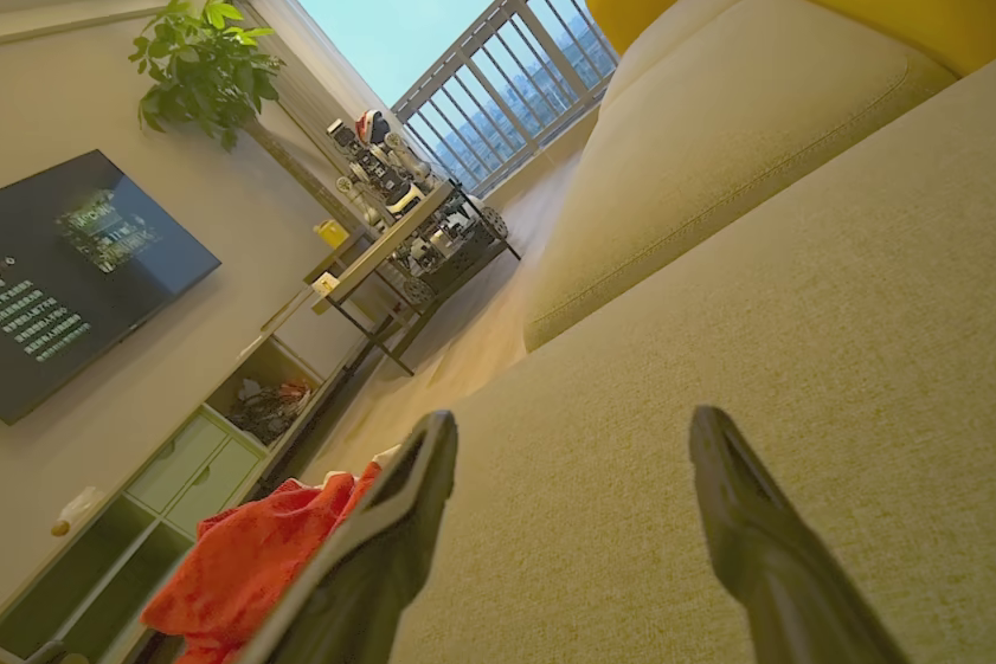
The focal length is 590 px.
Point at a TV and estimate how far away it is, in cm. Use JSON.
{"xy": [19, 283], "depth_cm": 218.0}
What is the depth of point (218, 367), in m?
2.732
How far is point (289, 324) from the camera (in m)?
2.713
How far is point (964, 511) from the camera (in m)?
0.179
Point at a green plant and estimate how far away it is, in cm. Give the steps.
Position in the image: (203, 70)
Opposite edges: (148, 127), (243, 26)
Size in pixels = √((243 - 148)² + (127 - 26)²) = 139 px
Real size ≈ 74.8 cm
Depth = focal length × real size / size in pixels = 590 × 74.8 / 139 = 317.5 cm
